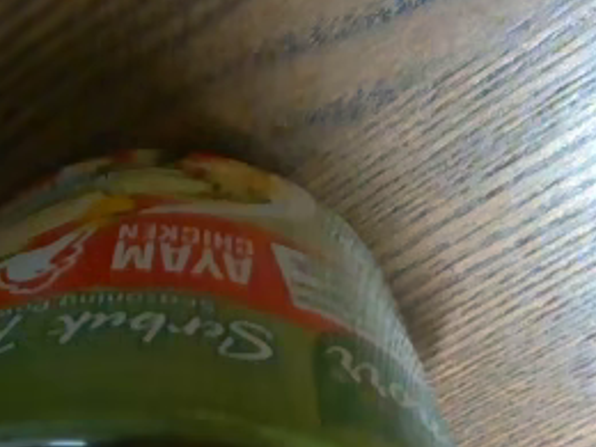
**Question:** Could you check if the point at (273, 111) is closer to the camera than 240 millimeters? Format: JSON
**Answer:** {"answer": true}

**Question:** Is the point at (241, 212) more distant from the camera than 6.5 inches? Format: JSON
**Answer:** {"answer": false}

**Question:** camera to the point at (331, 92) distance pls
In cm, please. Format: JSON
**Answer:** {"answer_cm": 10.1}

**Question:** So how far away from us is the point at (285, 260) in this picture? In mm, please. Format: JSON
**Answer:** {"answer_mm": 72}

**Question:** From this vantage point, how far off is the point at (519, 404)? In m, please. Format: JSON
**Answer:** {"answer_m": 0.125}

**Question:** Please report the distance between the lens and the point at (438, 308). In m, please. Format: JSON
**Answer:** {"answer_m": 0.116}

